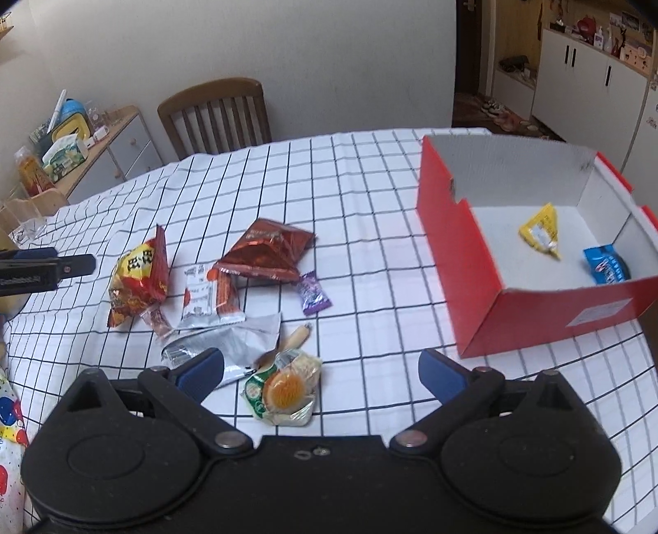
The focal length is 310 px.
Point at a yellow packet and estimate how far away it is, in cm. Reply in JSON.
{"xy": [538, 232], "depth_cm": 29.3}
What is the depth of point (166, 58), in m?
0.788
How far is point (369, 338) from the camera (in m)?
0.277
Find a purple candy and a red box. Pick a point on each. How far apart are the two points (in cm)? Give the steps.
Purple candy: pixel (316, 301), depth ≈ 30.2 cm
Red box: pixel (510, 297), depth ≈ 16.8 cm
Gap across the image ≈ 12.5 cm
Depth gap = 30.2 - 16.8 = 13.4 cm
Straight-line distance = √(gap across the image² + depth gap²) = √(12.5² + 13.4²) = 18.3 cm
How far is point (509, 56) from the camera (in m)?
1.836
